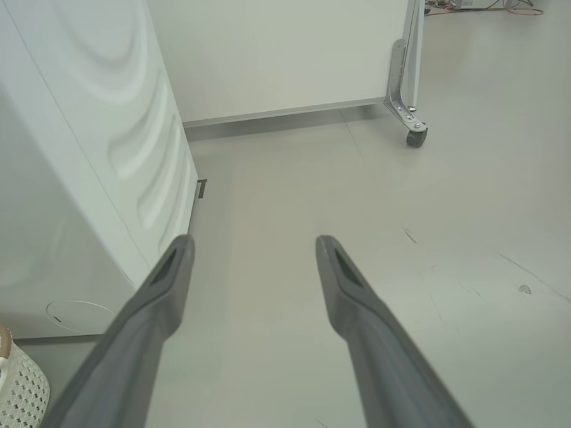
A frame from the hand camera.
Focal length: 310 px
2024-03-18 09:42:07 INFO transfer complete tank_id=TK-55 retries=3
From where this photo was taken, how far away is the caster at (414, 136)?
about 37.2 inches
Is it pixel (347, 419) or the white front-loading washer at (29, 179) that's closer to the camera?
the white front-loading washer at (29, 179)
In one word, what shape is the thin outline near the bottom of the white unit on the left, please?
Oval
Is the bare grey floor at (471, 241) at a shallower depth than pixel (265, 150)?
yes
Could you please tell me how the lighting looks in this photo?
The lighting is soft and fairly even, with a slightly hazy look and gentle reflections on the floor.
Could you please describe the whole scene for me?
Two grey gripper fingers reach over a mostly bare, pale grey floor with a few scuff marks. A white appliance-like unit with wavy embossed panels stands on the left, with part of a pale perforated basket beside it. A white panel on a wheeled metal stand is at the back, and some cables lie on the floor in the far right corner.
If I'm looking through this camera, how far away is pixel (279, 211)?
about 30.9 inches
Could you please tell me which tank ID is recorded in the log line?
The tank ID recorded in the log line is TK-55.
